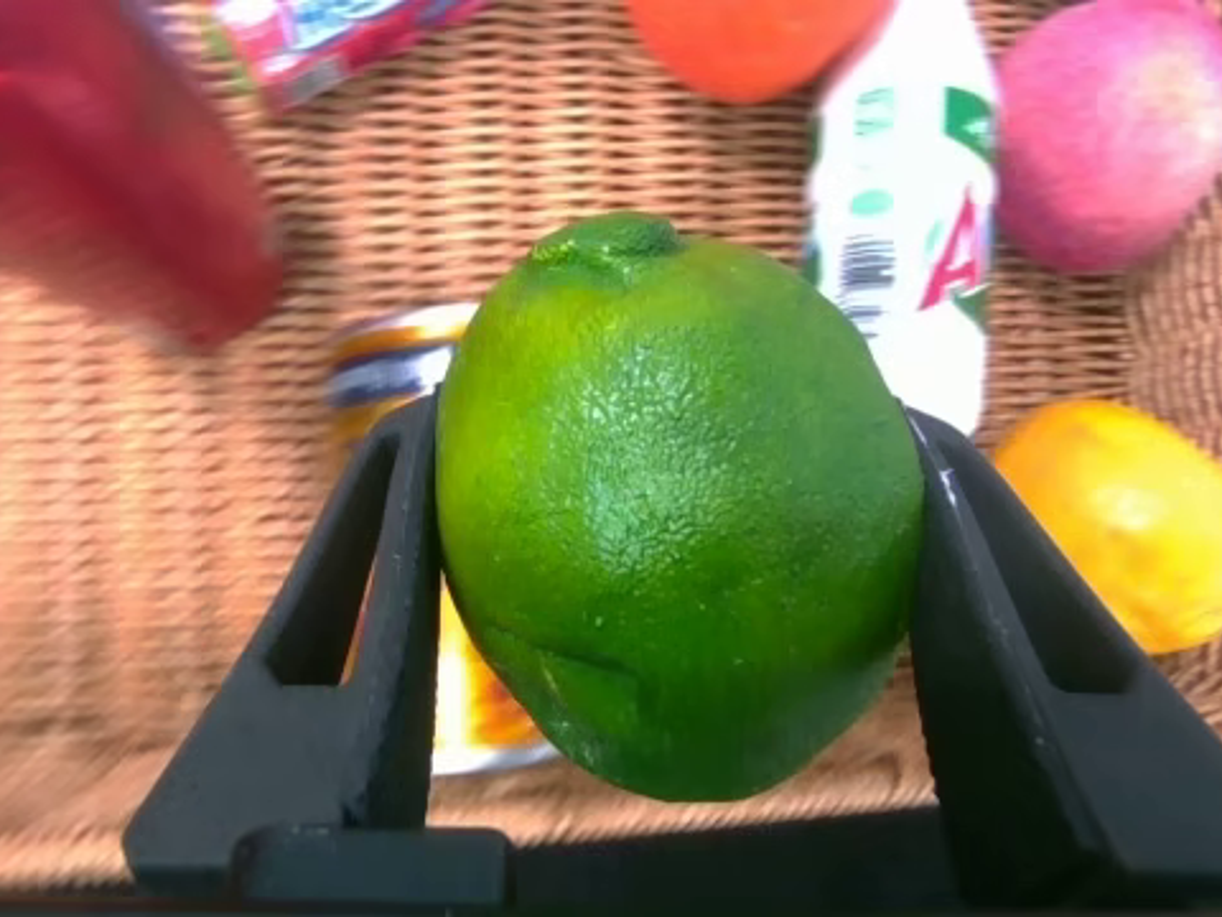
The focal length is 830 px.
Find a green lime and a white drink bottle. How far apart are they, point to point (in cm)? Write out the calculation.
Green lime: at (678, 497), depth ~ 8.9 cm
White drink bottle: at (897, 189), depth ~ 21.0 cm
Gap in the image plane ~ 10.0 cm
Depth gap = 21.0 - 8.9 = 12.1 cm
Total distance = sqrt(gap in the image plane**2 + depth gap**2) = sqrt(10.0**2 + 12.1**2) = 15.7 cm
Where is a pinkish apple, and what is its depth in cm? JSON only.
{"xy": [1113, 133], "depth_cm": 21.2}
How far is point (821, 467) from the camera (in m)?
0.094
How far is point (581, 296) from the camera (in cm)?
9.9
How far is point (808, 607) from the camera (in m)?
0.093
